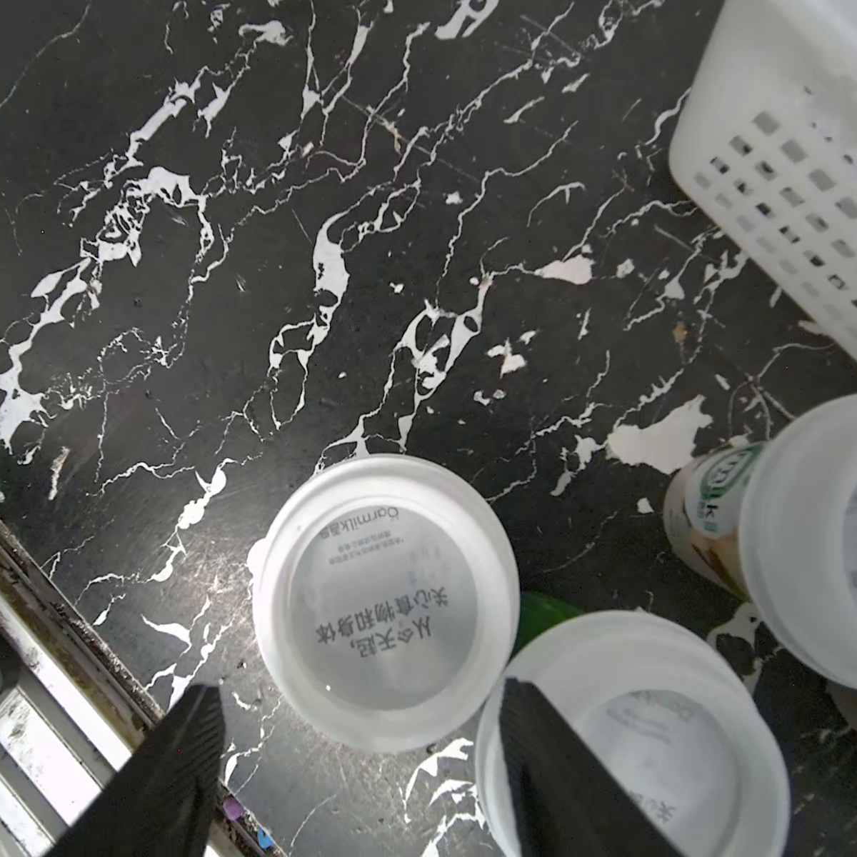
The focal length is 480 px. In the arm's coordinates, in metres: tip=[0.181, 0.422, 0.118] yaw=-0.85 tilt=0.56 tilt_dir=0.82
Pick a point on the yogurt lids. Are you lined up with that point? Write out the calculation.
Yogurt lids: pixel (383, 600)
Where the gripper would land: (371, 648)
Offset right in the image ≈ 0.003 m
Offset up in the image ≈ 0.011 m
Image right, in the arm's axes = (cos(yaw), sin(yaw)) = (cos(-0.85), sin(-0.85)) = (0.660, -0.751)
Image up, in the arm's axes = (-sin(yaw), cos(yaw)) = (0.751, 0.660)
Move = offset right × image right + offset up × image up = 0.003 × (0.660, -0.751) + 0.011 × (0.751, 0.660) = (0.010, 0.005) m
New position = tip + move = (0.181, 0.422) + (0.010, 0.005) = (0.191, 0.427) m
Distance to move = √(0.010² + 0.005²) = 0.011 m
Lined up (within 0.02 m)? 0.011 < 0.02, so yes
